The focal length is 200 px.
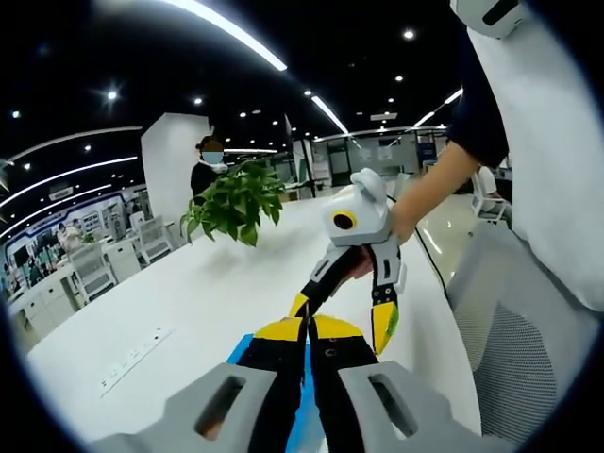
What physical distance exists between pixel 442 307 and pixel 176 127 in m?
3.708

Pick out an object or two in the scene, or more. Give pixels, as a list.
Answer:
- grey mesh chair (519, 369)

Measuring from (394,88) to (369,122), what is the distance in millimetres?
1681

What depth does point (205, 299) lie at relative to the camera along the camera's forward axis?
0.464m

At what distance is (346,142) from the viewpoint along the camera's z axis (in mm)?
5182

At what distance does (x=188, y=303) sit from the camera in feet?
1.475

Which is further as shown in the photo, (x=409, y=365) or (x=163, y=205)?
(x=163, y=205)

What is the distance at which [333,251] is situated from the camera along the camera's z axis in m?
0.263

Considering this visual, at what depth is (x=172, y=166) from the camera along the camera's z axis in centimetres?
249.2

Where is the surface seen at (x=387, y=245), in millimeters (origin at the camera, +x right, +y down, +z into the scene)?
(94, 21, 217)

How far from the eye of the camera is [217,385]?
0.140 feet

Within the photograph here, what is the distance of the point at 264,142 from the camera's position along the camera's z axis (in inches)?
197.58

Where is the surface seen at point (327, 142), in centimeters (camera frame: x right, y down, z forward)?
(63.5, -246.0, 533.8)

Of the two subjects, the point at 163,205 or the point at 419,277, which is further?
the point at 163,205

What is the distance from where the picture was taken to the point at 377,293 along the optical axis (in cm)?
18.3

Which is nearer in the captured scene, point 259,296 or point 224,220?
point 259,296

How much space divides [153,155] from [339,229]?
3.740 m

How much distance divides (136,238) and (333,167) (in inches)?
196.51
